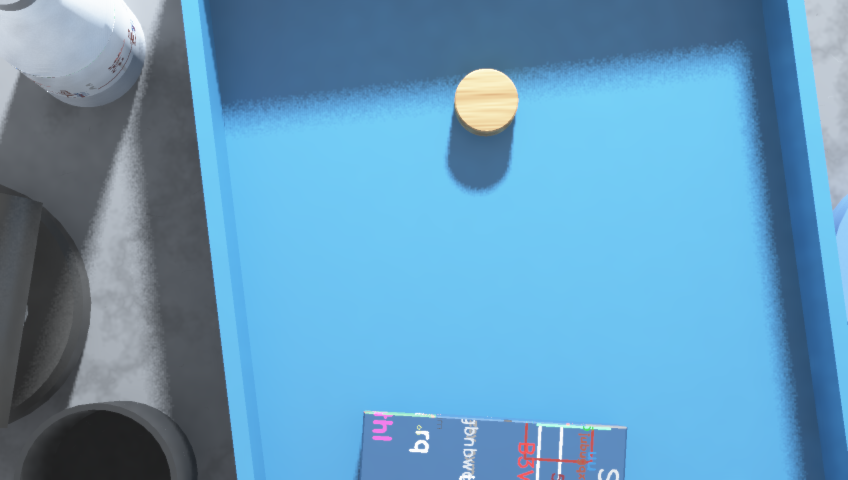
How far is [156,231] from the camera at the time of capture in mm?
1141

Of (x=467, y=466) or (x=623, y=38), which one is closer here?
(x=467, y=466)

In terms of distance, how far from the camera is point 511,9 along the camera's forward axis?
45.06 inches

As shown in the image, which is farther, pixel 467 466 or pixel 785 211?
pixel 785 211

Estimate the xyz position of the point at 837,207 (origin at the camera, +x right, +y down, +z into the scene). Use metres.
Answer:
(0.212, -0.017, 1.134)

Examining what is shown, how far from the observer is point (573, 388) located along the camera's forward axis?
1.133 metres

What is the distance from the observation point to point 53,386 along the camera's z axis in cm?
110.7

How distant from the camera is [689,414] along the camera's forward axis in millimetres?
1132

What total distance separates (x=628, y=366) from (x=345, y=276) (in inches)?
6.00

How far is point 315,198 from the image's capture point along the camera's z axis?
44.83 inches

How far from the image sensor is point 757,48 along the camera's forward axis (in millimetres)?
1143

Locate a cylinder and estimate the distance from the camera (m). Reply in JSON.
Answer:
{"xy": [486, 102], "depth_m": 1.121}

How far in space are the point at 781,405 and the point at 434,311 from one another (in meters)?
0.184

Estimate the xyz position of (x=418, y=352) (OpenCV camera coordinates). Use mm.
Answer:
(-3, 58, 1134)

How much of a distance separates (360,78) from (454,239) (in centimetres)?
9.6

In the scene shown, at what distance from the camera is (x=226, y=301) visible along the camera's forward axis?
1064 mm

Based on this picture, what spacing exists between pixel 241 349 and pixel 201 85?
0.425ft

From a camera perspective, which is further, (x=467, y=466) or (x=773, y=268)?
(x=773, y=268)
